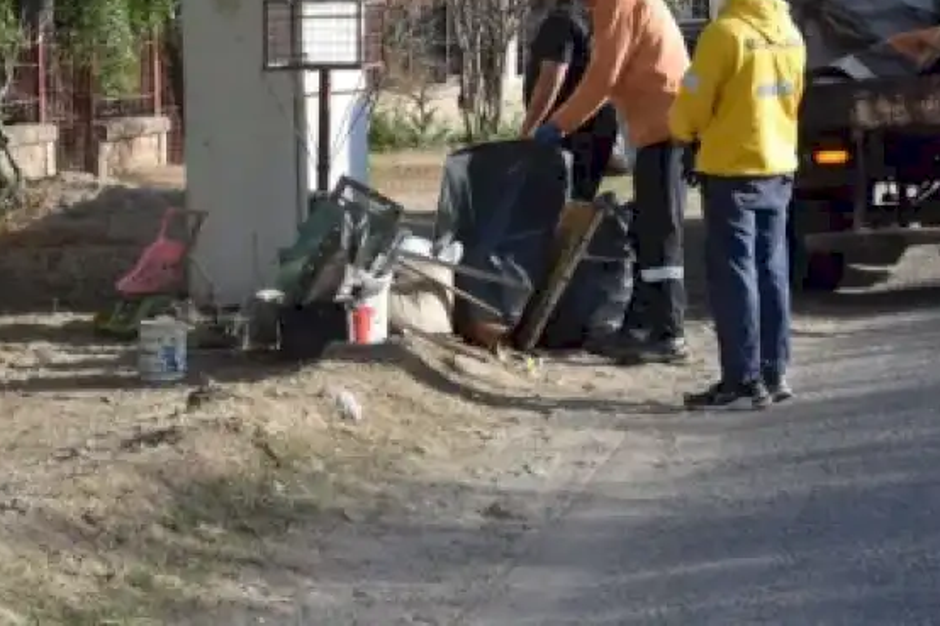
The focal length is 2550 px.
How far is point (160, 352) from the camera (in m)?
10.914
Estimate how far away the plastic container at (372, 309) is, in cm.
1086.7
